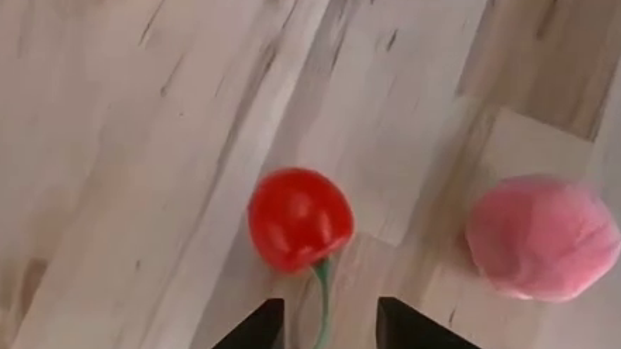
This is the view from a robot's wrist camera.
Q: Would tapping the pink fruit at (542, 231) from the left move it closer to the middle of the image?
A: No
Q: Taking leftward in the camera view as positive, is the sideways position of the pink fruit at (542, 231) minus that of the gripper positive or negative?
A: Negative
